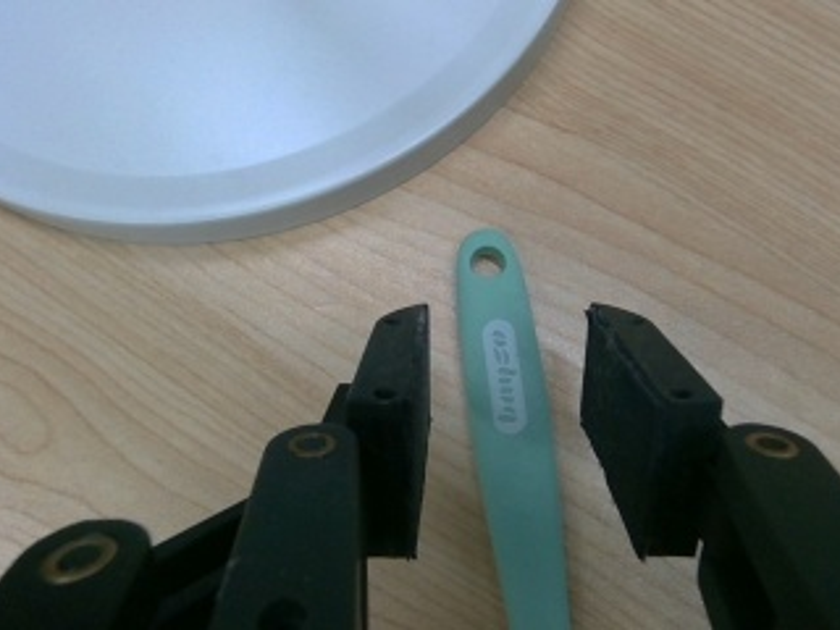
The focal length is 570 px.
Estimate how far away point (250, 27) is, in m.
0.140
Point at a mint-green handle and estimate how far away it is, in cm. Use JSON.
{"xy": [502, 368], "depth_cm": 12.4}
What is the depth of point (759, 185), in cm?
14.0
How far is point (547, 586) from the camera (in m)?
0.117
